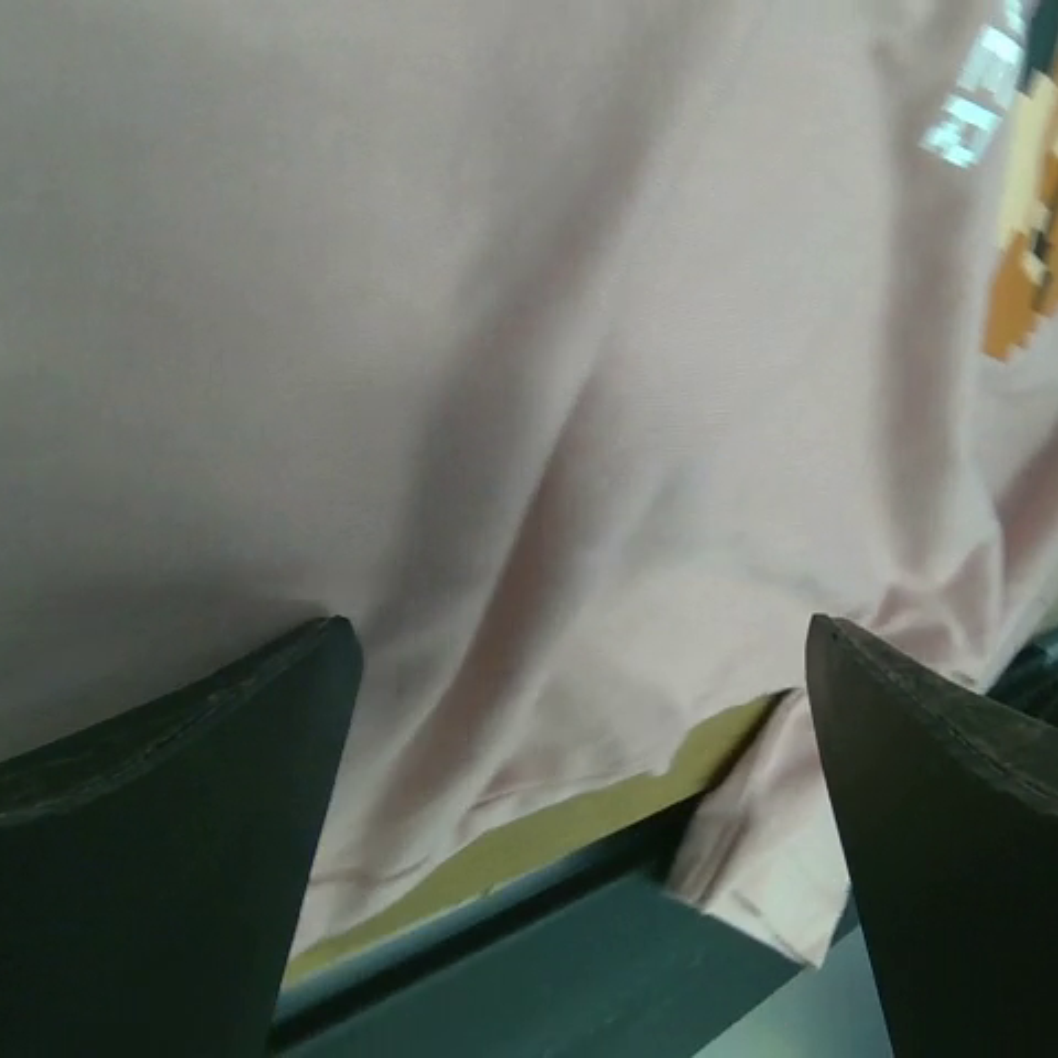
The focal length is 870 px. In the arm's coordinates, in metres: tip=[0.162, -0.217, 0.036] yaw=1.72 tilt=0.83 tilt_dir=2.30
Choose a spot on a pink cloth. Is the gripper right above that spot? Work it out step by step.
Pink cloth: at (523, 336)
Spot straight below the gripper: (485, 575)
Error right in the image ~ 0.010 m
Error up in the image ~ 0.046 m
Image right, in the arm's axes = (cos(yaw), sin(yaw)) = (cos(1.72), sin(1.72)) = (-0.149, 0.989)
Image up, in the arm's axes = (-sin(yaw), cos(yaw)) = (-0.989, -0.149)
Move = error right * image right + error up * image up = 0.010 * (-0.149, 0.989) + 0.046 * (-0.989, -0.149) = (-0.047, 0.003) m
New position = tip + move = (0.162, -0.217) + (-0.047, 0.003) = (0.115, -0.214) m
Distance to move = sqrt((-0.047)**2 + 0.003**2) = 0.047 m
Lined up (within 0.02 m)? 0.047 >= 0.02, so no
